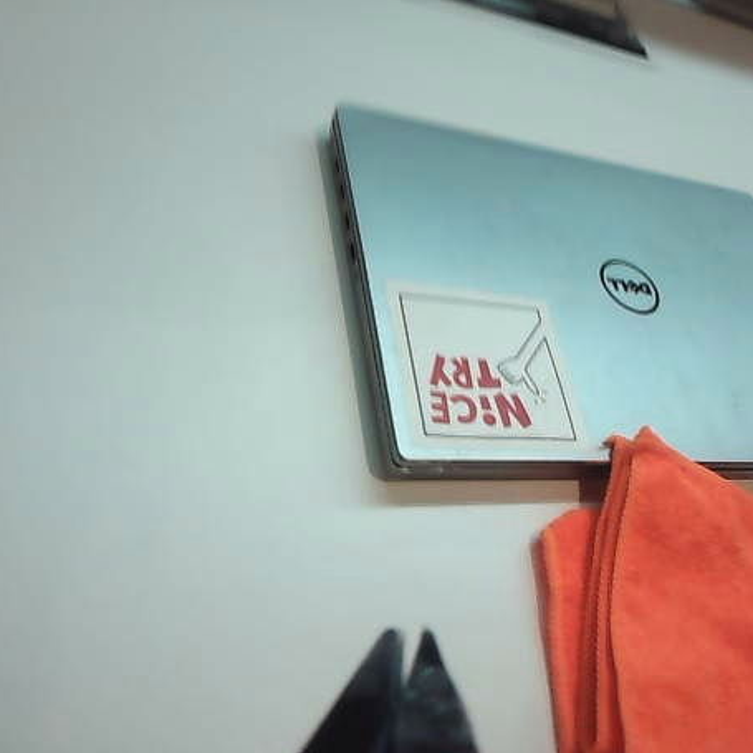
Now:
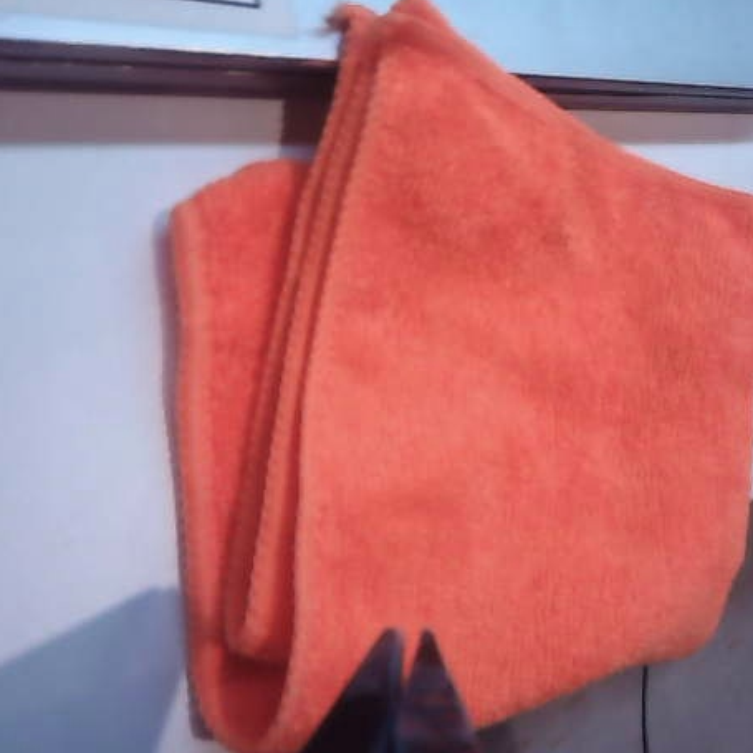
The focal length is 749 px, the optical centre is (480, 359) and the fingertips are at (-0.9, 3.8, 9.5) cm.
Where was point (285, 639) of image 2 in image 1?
[617, 752]
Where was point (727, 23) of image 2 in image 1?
out of view
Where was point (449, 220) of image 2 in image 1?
[672, 537]
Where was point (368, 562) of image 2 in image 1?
[653, 721]
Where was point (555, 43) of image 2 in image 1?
[715, 442]
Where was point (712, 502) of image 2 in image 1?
out of view
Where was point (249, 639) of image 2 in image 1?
[597, 751]
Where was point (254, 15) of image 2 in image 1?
[573, 443]
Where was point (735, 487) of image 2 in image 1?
out of view
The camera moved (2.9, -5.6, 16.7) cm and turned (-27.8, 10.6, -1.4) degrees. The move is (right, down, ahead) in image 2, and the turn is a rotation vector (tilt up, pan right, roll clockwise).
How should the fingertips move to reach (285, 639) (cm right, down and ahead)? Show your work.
Same point in image 1: (617, 752)
Lens distortion: small
Corrected for the turn = (617, 752) rotated by (27.8, -10.6, 1.4) degrees = (463, 355)
Disparity in y = 355 − 639 = -284 px
Pixels from centre = 355 − 359 = -4 px
Depth = (focal length × move down − pixels from centre × move ahead) / disparity = (749 × (-5.6) − (-4) × 16.7) / (-284) = (-4194.4 − (-66.8)) / (-284) = -4127.6 / (-284) = 14.5 cm
Right of the camera = (x − centre x) × depth / focal length = (285 − 480) × 14.5 / 749 = -3.8 cm
Down from the camera = (y − centre y) × depth / focal length = (639 − 359) × 14.5 / 749 = 5.4 cm
From the fingertips = (right, down, depth) − fingertips = (-3.8, 5.4, 14.5) − (-0.9, 3.8, 9.5) = (-2.9, 1.6, 5.0) cm
Is that point where the fingertips would close? no
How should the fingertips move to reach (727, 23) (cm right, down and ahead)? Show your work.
Same point in image 1: out of view, so can't triangulate
Depth by eye ≈ 26.8 cm
Right of the camera ≈ 8.7 cm
Down from the camera ≈ -11.9 cm
From the fingertips = (right, down, depth) − fingertips = (8.7, -11.9, 26.8) − (-0.9, 3.8, 9.5) = (9.6, -15.7, 17.3) cm
Is that point where the fingertips would close? no
